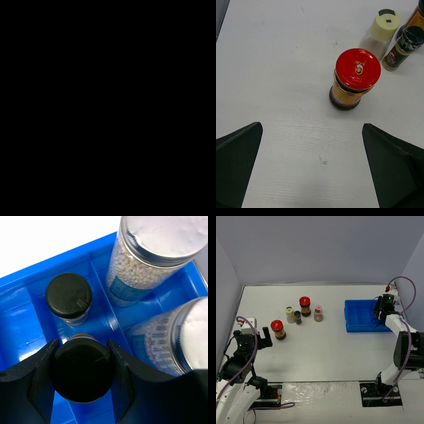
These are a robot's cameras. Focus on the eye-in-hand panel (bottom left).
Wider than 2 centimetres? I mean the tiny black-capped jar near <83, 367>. yes
